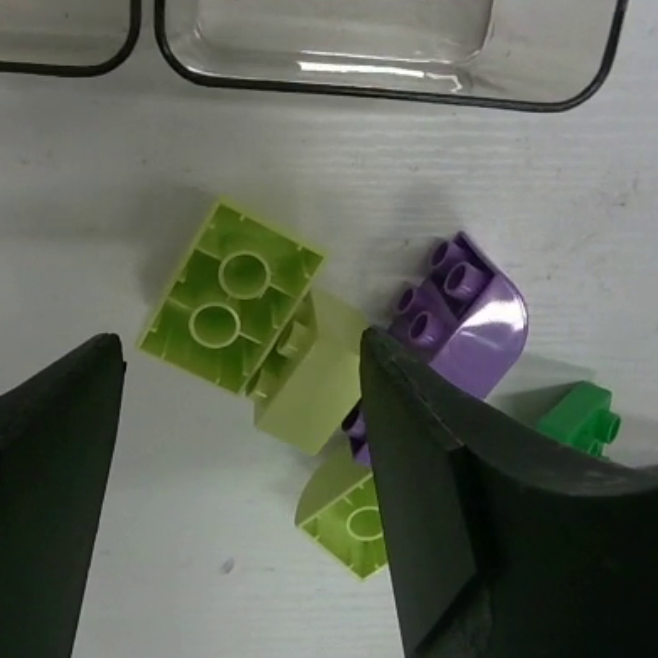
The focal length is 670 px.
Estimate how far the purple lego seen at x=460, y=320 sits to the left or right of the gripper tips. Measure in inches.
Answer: I'd say 2.1 in to the right.
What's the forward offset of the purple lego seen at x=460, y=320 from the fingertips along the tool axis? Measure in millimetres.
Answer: 12 mm forward.
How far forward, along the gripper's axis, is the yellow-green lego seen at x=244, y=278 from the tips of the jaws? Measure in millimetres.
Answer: It's 24 mm.
